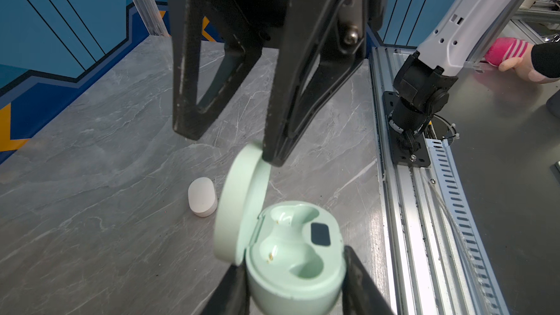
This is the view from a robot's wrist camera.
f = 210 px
**Which vertical direction in the image is the lid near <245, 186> from the pale green charging case near <295, 268>? Answer up or down. Format: JSON**
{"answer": "up"}

**To withdraw sideways from the lid, should the gripper move to the left or to the right? Format: JSON**
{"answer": "right"}

